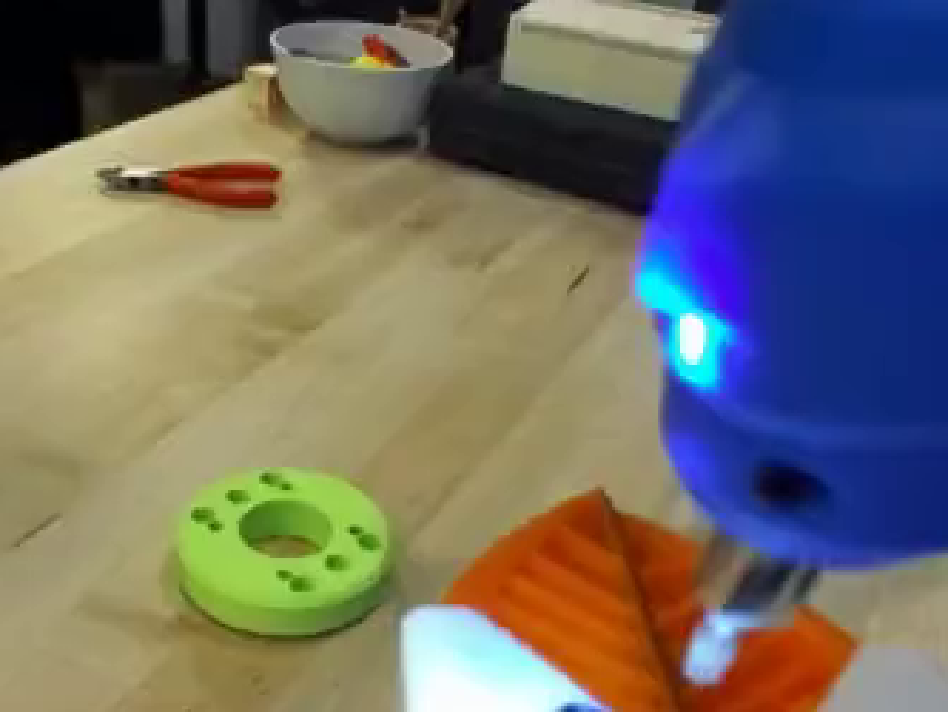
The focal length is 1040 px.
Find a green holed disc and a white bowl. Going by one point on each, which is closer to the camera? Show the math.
Green holed disc: pixel (283, 531), depth ≈ 44.0 cm
White bowl: pixel (357, 106), depth ≈ 82.8 cm
Compare the depths: 44.0 < 82.8
Answer: green holed disc
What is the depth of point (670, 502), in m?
0.490
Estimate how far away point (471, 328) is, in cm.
61.9
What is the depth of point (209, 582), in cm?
39.5
